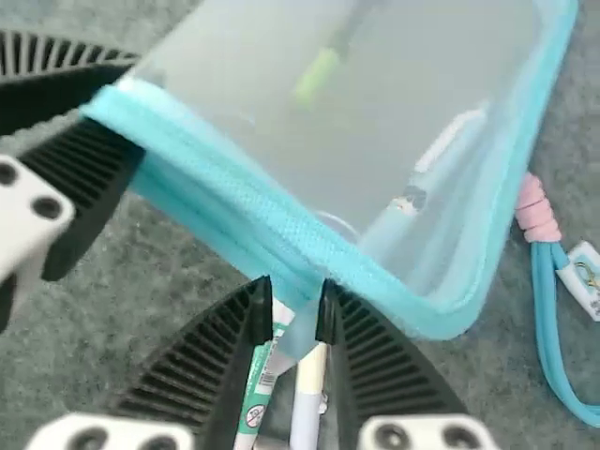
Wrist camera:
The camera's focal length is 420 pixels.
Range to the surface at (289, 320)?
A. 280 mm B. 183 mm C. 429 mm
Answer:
B.
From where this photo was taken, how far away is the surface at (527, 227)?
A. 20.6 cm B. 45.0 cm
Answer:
A.
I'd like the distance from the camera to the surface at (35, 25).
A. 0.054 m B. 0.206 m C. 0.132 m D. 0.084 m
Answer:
B.
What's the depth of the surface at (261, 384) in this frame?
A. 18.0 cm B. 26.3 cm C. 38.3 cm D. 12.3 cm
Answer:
A.
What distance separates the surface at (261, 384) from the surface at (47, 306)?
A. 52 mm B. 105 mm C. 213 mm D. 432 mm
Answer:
B.
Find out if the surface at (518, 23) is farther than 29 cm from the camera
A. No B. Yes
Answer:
A.
